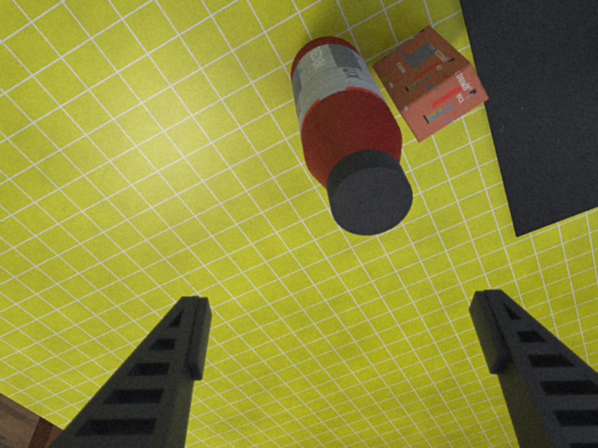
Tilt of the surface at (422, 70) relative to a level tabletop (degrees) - 90°
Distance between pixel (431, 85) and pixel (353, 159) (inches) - 3.1 in
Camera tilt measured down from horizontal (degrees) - 53°
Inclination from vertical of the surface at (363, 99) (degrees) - 2°
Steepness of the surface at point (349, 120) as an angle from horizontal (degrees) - 72°
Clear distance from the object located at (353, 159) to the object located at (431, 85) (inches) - 0.2 in
